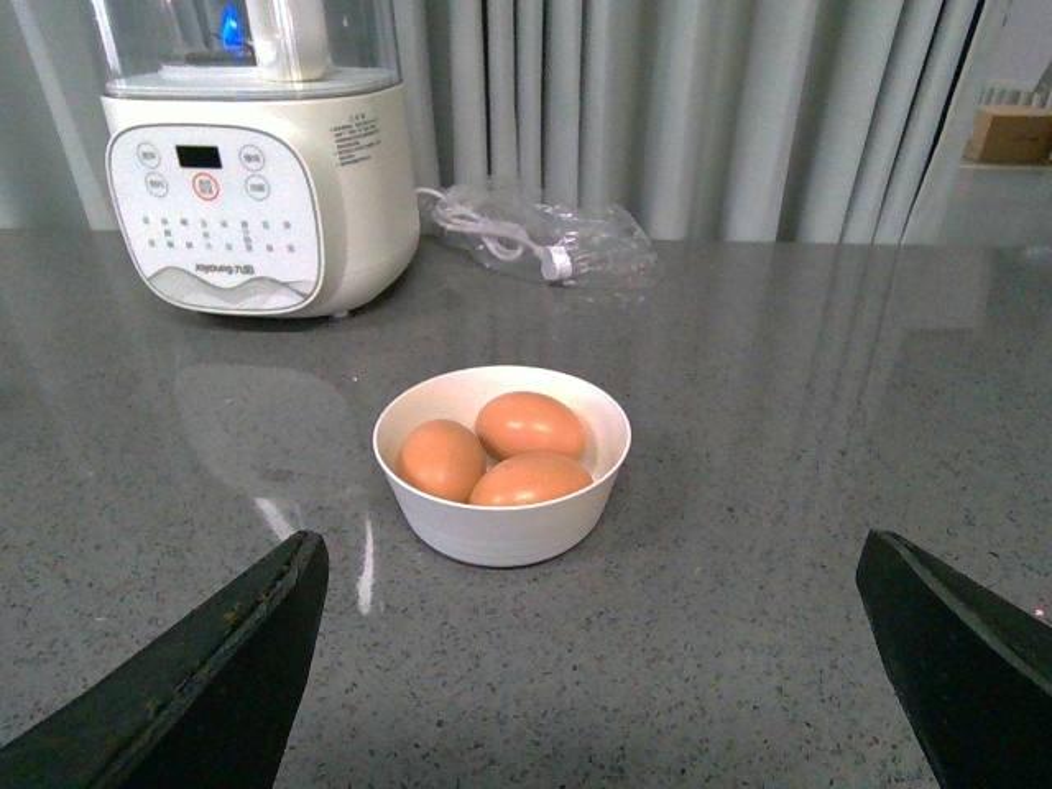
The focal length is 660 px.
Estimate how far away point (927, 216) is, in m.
0.696
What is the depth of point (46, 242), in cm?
71.6
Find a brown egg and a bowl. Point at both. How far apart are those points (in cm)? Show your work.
Brown egg: pixel (531, 477), depth ≈ 27.7 cm
Bowl: pixel (535, 533), depth ≈ 27.0 cm
Difference across the image ≈ 2.2 cm
Depth difference = 27.7 - 27.0 = 0.7 cm
Straight-line distance = √(difference across the image² + depth difference²) = √(2.2² + 0.7²) = 2.3 cm
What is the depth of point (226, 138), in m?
0.419
